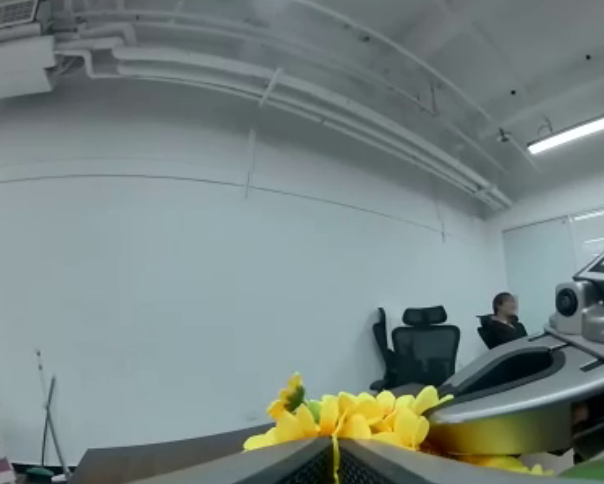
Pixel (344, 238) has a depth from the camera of 2.12 metres.
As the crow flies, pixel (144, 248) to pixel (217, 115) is 1.19 metres.
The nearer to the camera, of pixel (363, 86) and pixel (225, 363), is pixel (225, 363).
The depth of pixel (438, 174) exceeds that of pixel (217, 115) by 0.46 metres.
